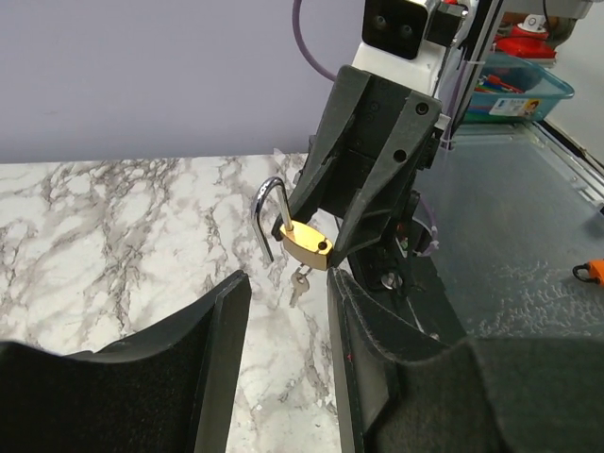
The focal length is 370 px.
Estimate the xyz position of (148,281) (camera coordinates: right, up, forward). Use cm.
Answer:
(-21.7, -7.0, 51.1)

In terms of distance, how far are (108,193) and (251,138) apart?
11.62 inches

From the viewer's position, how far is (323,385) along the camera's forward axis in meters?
0.427

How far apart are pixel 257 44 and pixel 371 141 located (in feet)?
1.595

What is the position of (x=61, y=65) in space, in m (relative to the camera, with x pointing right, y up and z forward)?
(-0.409, 0.278, 0.614)

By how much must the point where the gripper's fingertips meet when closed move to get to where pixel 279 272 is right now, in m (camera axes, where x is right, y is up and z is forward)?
(-0.030, -0.041, 0.391)

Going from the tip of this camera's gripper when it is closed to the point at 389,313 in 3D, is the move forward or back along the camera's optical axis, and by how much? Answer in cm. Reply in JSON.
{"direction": "back", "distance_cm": 5.2}

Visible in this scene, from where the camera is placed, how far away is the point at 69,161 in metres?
0.685

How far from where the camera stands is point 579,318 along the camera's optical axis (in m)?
0.518

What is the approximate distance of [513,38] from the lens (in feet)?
4.012

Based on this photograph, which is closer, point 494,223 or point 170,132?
point 494,223

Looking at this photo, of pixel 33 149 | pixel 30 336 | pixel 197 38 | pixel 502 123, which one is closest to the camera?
pixel 30 336

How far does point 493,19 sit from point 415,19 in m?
0.550

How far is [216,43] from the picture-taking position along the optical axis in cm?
63.1

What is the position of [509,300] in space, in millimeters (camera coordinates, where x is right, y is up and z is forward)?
(294, -100, 530)

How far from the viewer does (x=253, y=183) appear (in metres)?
0.680

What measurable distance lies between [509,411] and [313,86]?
0.746m

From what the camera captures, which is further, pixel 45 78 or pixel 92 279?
pixel 45 78

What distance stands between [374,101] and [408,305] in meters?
0.339

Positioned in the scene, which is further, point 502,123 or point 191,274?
point 502,123

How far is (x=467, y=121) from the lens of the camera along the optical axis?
2.950ft

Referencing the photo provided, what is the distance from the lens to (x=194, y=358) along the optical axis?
75mm

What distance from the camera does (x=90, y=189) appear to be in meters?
0.636

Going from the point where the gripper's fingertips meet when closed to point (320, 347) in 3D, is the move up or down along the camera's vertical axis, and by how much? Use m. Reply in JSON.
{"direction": "down", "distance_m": 0.126}

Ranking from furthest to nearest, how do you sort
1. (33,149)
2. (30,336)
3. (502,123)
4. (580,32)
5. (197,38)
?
(580,32), (502,123), (33,149), (197,38), (30,336)

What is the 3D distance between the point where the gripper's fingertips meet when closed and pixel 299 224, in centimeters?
5.6

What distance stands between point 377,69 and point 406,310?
0.346 meters
